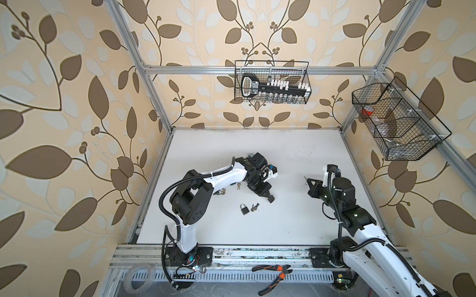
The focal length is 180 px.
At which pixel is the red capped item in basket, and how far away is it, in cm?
(367, 111), 89.7 cm
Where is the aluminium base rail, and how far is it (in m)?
(288, 258), 0.759 m
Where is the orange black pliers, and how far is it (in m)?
(284, 269), 0.716 m
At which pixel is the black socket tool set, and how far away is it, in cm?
(251, 85), 85.8 cm
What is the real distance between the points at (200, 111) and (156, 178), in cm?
47.8
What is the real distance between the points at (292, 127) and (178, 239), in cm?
96.8
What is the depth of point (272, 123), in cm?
124.1
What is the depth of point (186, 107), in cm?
113.8
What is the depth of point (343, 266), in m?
0.726
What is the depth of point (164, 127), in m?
1.230
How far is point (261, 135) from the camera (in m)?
1.248
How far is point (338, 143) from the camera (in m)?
1.153
